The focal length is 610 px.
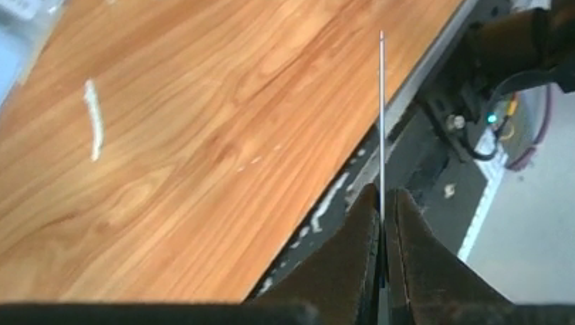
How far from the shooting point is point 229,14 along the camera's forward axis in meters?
0.327

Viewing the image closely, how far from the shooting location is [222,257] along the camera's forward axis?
0.304 m

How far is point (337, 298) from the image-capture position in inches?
3.19

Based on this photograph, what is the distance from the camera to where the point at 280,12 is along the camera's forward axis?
352mm

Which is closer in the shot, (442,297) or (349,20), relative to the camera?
(442,297)

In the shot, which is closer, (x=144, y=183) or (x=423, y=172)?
(x=144, y=183)

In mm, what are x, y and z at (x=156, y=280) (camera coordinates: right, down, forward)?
(-54, 50, 280)

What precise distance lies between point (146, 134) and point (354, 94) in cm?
14.7

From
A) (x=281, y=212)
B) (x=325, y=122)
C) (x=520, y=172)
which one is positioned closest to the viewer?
(x=281, y=212)

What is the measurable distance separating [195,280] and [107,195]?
0.056 metres

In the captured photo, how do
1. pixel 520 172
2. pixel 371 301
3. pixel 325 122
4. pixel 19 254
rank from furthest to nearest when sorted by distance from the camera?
pixel 520 172
pixel 325 122
pixel 19 254
pixel 371 301

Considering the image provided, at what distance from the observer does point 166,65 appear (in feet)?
0.974

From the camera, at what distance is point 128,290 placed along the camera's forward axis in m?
0.271

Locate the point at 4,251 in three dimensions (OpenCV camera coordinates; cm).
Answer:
(-10.0, 3.2, 24.2)

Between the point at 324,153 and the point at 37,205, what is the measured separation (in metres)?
0.160

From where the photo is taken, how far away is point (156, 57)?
0.966ft

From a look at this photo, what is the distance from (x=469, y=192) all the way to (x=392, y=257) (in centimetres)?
37.8

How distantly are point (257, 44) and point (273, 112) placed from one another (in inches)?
1.50

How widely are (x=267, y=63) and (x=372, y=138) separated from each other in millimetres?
94

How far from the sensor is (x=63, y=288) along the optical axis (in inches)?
10.01

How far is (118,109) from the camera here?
0.912ft

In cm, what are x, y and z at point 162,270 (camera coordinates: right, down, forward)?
(-5.2, 4.6, 28.2)

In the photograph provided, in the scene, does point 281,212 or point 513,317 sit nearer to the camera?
point 513,317
